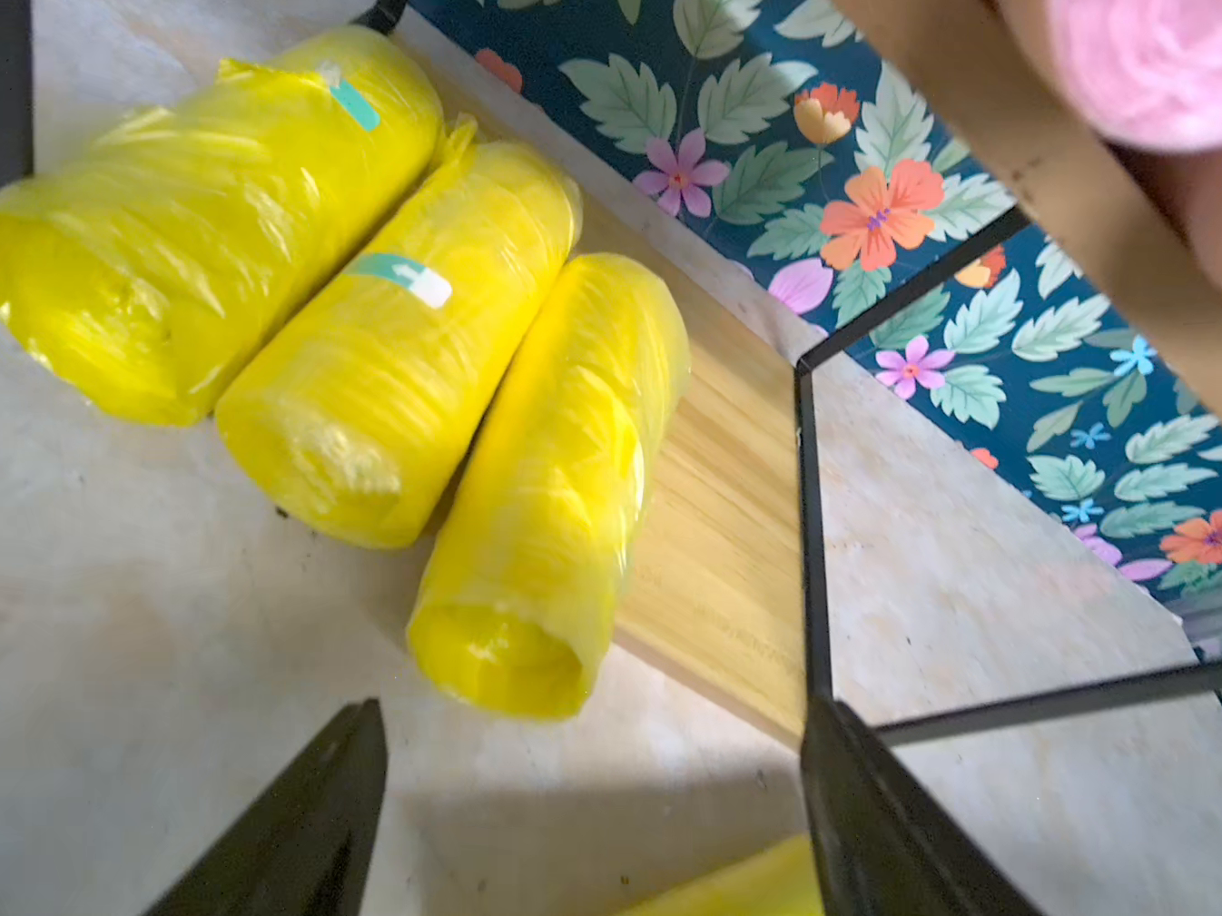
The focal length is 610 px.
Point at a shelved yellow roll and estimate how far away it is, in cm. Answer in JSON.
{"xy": [528, 562], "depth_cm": 13.6}
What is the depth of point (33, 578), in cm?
13.3
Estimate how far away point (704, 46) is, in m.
0.365
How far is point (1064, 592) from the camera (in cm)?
48.1
